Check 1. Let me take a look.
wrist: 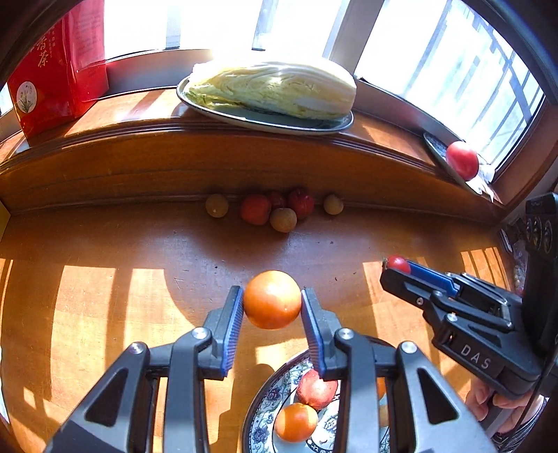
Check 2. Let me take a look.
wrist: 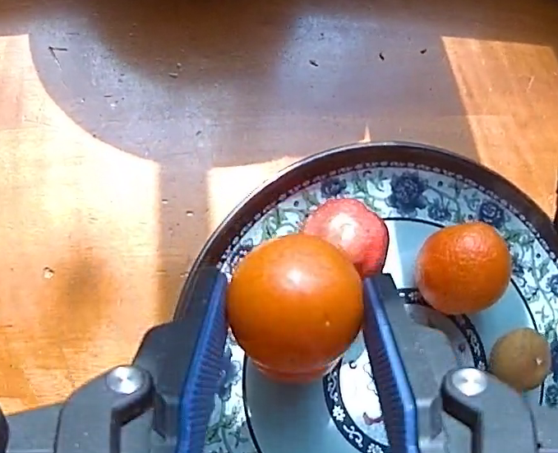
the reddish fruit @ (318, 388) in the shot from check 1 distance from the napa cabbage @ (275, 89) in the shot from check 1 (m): 0.227
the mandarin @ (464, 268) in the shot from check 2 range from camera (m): 0.164
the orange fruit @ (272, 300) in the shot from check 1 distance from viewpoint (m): 0.104
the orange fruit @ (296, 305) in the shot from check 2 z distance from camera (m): 0.109
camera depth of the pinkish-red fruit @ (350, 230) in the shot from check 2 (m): 0.162
